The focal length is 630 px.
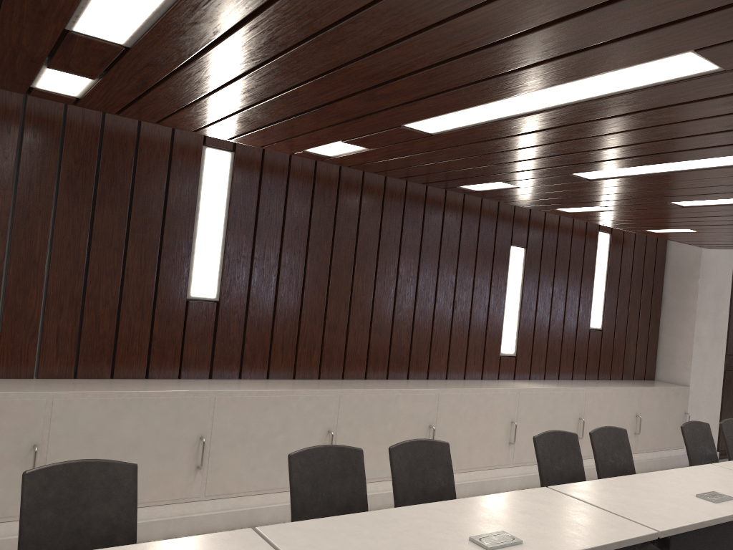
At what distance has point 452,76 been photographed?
7.81 feet

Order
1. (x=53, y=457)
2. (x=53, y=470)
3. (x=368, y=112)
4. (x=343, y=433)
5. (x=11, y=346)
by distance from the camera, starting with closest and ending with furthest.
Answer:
1. (x=53, y=470)
2. (x=368, y=112)
3. (x=53, y=457)
4. (x=11, y=346)
5. (x=343, y=433)

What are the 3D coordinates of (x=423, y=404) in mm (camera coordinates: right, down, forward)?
(449, 1017, 5007)

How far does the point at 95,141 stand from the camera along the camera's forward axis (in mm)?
3968

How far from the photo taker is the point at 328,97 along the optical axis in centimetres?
282

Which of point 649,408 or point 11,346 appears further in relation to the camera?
point 649,408

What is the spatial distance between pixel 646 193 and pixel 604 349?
311 cm

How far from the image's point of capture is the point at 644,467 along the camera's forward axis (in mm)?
6711

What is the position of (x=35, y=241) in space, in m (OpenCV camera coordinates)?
(-1.98, -0.20, 3.80)

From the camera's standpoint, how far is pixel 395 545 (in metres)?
2.16

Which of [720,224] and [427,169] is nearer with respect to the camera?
[427,169]

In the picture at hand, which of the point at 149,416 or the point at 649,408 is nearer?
the point at 149,416

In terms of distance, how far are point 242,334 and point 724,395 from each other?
6217mm

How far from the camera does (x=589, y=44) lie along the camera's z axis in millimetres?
1977

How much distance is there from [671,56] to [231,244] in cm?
317

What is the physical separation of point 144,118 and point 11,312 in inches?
55.1

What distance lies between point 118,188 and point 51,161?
1.35 ft

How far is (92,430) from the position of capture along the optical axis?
3.63 meters

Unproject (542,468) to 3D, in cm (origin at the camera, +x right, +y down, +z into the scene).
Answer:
(97, 106, 348)

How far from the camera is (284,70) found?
8.24ft

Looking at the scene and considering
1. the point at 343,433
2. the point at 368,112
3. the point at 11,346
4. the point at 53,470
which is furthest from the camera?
the point at 343,433

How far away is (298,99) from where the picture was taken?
289cm

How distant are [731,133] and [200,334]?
334 centimetres
